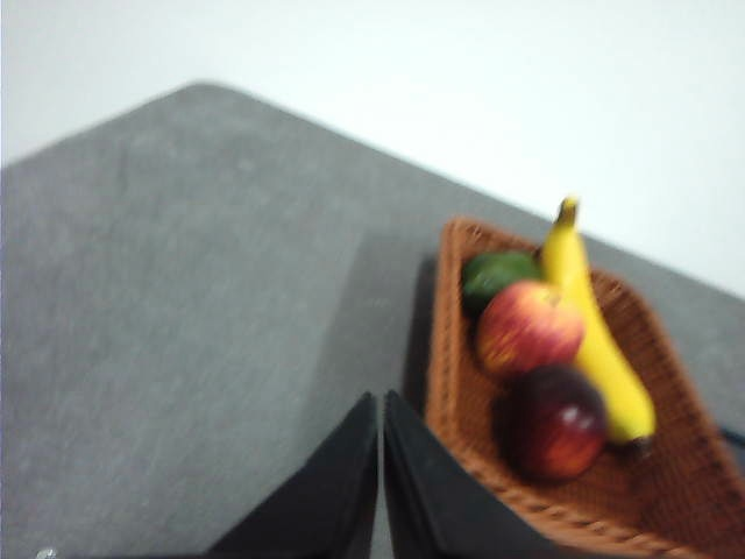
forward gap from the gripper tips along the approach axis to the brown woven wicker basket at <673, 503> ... 145 millimeters
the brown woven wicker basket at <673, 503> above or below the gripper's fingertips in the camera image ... below
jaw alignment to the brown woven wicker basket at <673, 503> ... right: 173 millimeters, then down: 165 millimeters
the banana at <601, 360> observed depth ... 386 millimeters
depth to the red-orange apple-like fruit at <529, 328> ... 354 millimeters
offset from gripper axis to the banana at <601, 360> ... right: 159 millimeters, then down: 119 millimeters
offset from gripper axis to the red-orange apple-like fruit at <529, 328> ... right: 98 millimeters, then down: 84 millimeters
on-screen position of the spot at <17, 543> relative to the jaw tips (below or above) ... below
